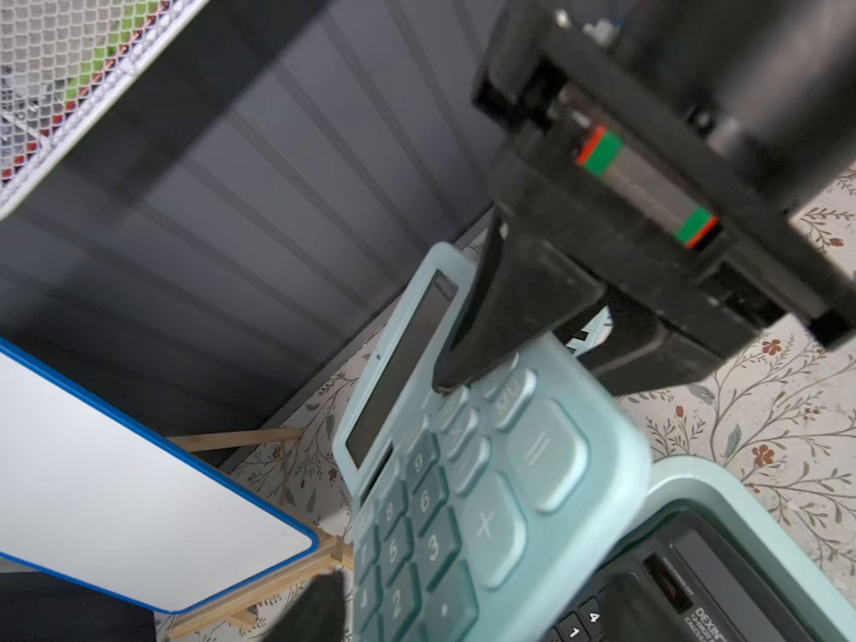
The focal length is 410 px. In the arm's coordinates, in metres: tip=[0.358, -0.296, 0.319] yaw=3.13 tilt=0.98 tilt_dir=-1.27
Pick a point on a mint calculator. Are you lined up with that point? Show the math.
Mint calculator: pixel (487, 503)
Where the gripper would land if it went straight down: (468, 593)
Offset right in the picture ≈ 0.008 m
Offset up in the picture ≈ 0.018 m
Picture right, in the arm's axes = (cos(yaw), sin(yaw)) = (cos(3.13), sin(3.13)) = (-1.000, 0.012)
Picture up, in the arm's axes = (-sin(yaw), cos(yaw)) = (-0.012, -1.000)
Move = offset right × picture right + offset up × picture up = 0.008 × (-1.000, 0.012) + 0.018 × (-0.012, -1.000) = (-0.008, -0.018) m
Goal = tip + move = (0.358, -0.296) + (-0.008, -0.018) = (0.350, -0.314) m
Distance to move = √((-0.008)² + (-0.018)²) = 0.01970 m
Lined up (within 0.02 m)? 0.01970 < 0.02, so yes
